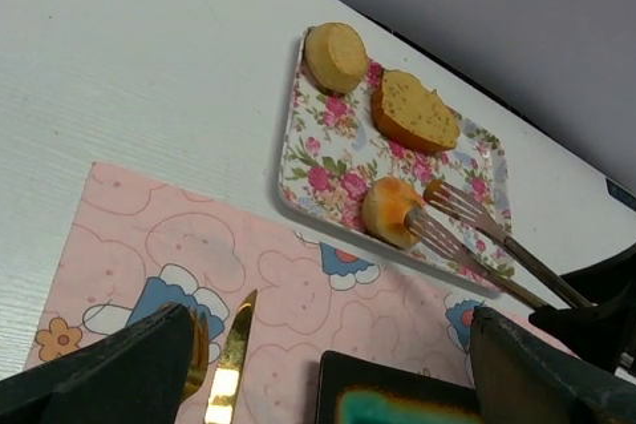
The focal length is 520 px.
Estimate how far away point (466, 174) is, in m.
0.609
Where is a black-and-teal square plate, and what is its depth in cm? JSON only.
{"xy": [373, 406], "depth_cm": 41.1}
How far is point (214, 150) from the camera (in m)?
0.422
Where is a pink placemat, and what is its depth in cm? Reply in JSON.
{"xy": [152, 243], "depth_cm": 36.6}
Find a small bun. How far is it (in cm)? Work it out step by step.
Position in the image: (391, 197)
Edge pixels: (382, 238), (408, 185)
Span in pixels = sqrt((408 - 382)^2 + (238 - 185)^2) = 59 px
Physical span: about 5.6 cm
Depth = focal length * physical span / span in pixels = 520 * 5.6 / 59 = 49.4 cm
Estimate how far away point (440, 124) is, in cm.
56.7
